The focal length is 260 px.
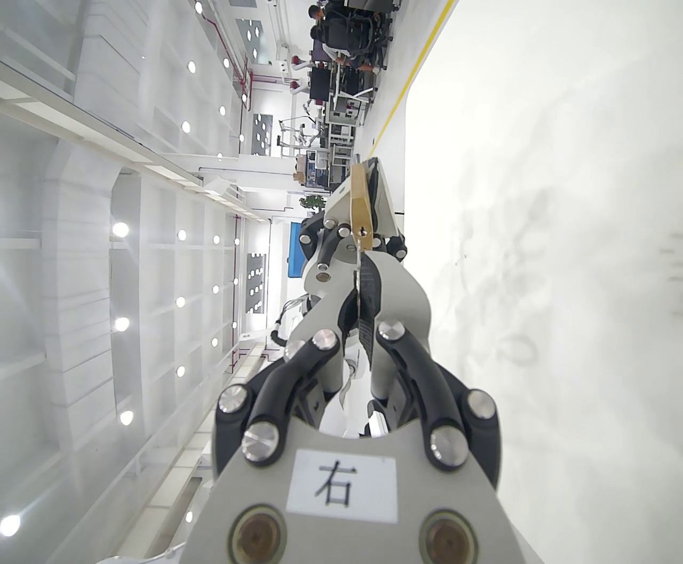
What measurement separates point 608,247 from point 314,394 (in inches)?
6.98

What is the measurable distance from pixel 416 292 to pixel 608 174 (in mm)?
141

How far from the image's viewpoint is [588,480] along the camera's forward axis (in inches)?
5.73

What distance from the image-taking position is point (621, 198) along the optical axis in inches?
5.20

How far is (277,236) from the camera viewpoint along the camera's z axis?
6.03m

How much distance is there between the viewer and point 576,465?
0.508 feet

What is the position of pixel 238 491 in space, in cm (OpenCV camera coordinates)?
(-2.2, 4.5, 4.8)

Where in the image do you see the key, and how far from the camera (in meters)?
[359, 291], 0.118 meters

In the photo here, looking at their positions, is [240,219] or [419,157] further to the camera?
[240,219]

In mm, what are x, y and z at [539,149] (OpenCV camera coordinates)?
(144, -90, 189)

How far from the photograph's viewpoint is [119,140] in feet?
8.42

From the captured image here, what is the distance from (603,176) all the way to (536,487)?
22.9 centimetres

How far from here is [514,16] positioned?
0.675 feet

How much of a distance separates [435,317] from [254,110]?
7.11m

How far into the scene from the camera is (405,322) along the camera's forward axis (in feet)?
0.32

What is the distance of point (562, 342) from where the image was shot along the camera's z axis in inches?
6.72

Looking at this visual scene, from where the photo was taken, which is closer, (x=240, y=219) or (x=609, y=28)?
(x=609, y=28)
